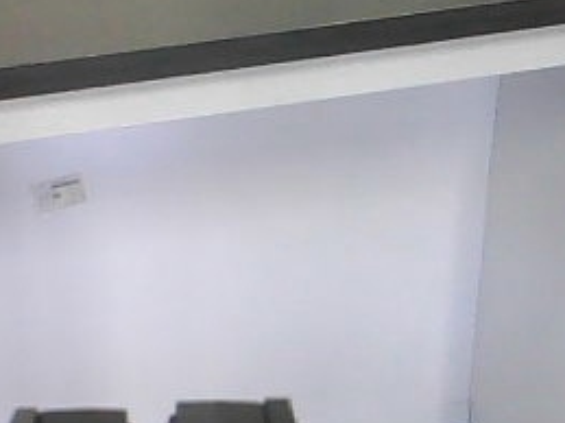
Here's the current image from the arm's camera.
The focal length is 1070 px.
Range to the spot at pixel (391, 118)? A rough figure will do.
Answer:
It's roughly 126 cm from the lens.
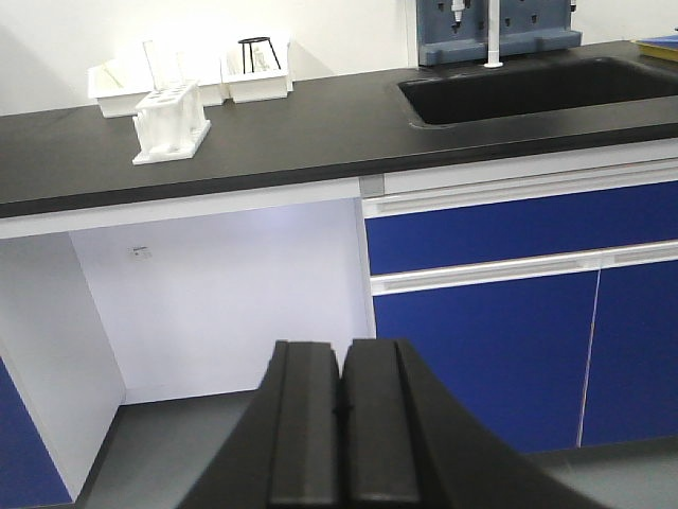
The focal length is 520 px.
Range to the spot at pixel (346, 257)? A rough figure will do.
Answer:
It's roughly 129 cm from the lens.
